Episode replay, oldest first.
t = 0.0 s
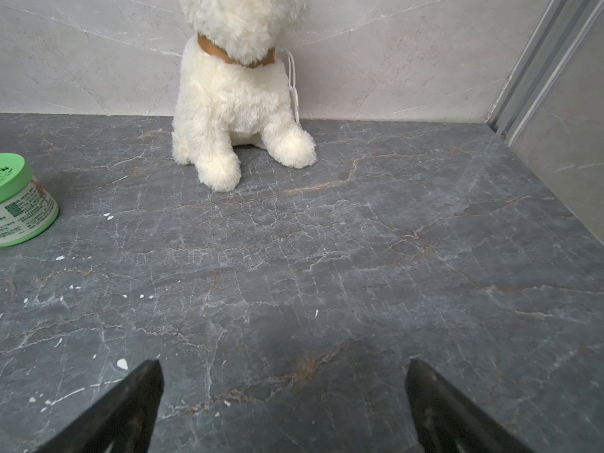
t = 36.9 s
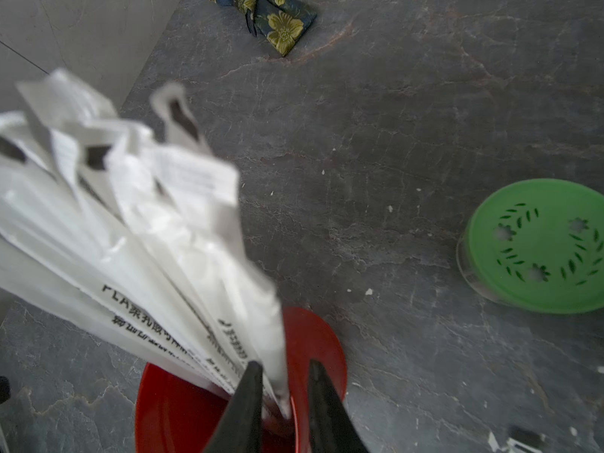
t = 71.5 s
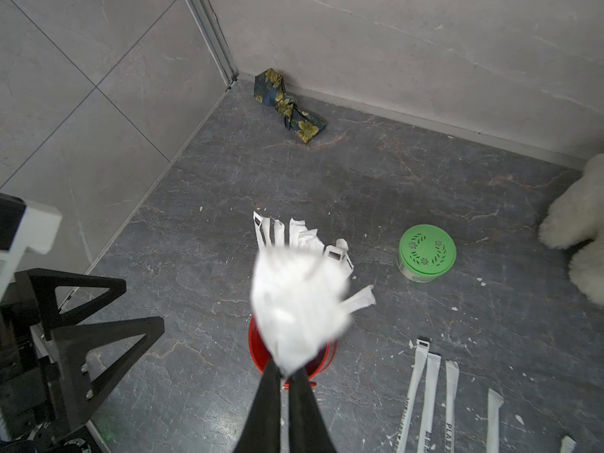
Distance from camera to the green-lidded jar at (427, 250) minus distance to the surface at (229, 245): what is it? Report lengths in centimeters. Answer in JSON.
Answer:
{"result_cm": -12}
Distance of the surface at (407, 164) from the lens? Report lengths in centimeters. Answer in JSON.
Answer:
{"result_cm": 46}
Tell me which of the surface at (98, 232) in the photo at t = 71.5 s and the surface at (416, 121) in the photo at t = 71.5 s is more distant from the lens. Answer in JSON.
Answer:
{"result": "surface at (98, 232) in the photo at t = 71.5 s"}
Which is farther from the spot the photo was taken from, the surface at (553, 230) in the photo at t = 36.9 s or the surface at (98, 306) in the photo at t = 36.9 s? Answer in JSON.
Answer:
{"result": "surface at (553, 230) in the photo at t = 36.9 s"}
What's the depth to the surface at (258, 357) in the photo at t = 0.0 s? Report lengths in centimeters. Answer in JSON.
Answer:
{"result_cm": 17}
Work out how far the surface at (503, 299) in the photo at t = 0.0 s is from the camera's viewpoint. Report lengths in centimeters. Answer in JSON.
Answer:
{"result_cm": 20}
